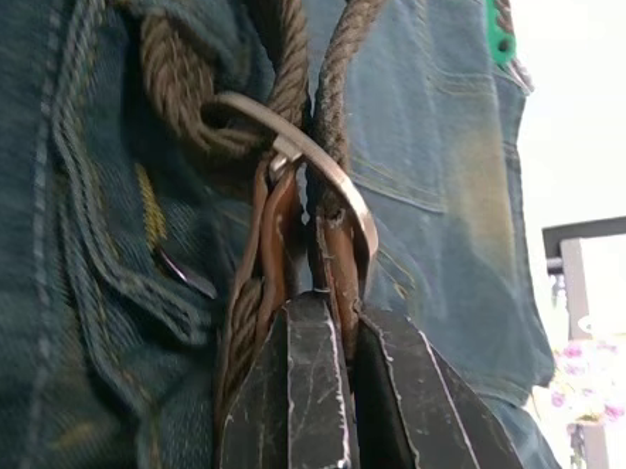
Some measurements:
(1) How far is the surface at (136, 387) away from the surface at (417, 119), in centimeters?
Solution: 21.6 cm.
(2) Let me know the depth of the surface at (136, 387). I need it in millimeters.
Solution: 97 mm.
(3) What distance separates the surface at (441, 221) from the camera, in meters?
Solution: 0.283 m.
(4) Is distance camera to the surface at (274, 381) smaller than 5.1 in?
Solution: Yep.
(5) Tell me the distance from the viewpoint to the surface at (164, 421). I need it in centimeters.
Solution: 9.7 cm.
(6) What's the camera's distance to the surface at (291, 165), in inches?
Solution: 3.9 in.
